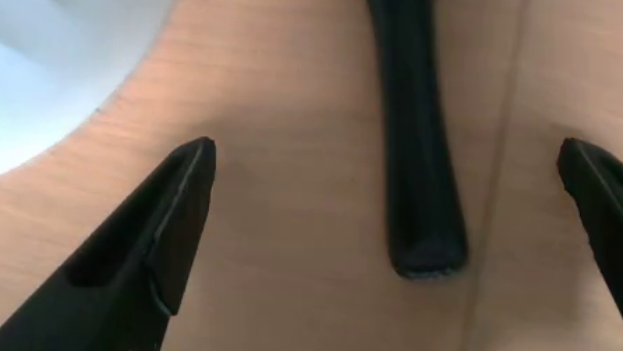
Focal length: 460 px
1. What's the camera's distance to the slim black utensil handle at <416, 123> (metres)? Reply in plain English.
Around 0.134 metres.
2. How far is the spot at <438, 82> located from the slim black utensil handle at <416, 123> (metres)? Reply in plain English.
About 0.018 metres.
3. How far is the spot at <560, 31> from me, looking through this camera (metres)? Reply in plain English.
Roughly 0.136 metres from the viewpoint.
4. Quick one: depth of the spot at <428, 66> (metres)? Reply in plain English.
Looks like 0.137 metres.
5. Would the spot at <123, 96> be more than 0.07 metres from the camera in this shot?
Yes
6. how far between the spot at <560, 31> and the spot at <441, 258>
Use metres. Reply in plain English.
roughly 0.081 metres
7. I'm wondering how far the spot at <428, 66> is from the spot at <535, 100>. Use metres. Reply in plain English.
About 0.038 metres, straight-line.
8. Distance of the spot at <480, 85> from the lens (metres)? Reply in plain English.
Around 0.144 metres.
